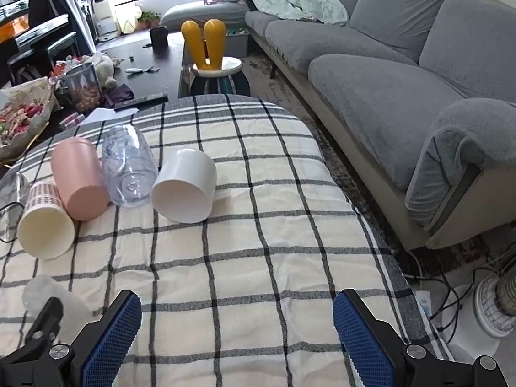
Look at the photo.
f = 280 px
(1) When the white cup seen at x=183, y=193 is moved to the pink cup seen at x=76, y=164, does it go right or left in the photo?
[a] left
[b] right
Solution: [a]
(2) The white cup seen at x=183, y=193 narrower than 8.3 cm?
[a] No
[b] Yes
Solution: [b]
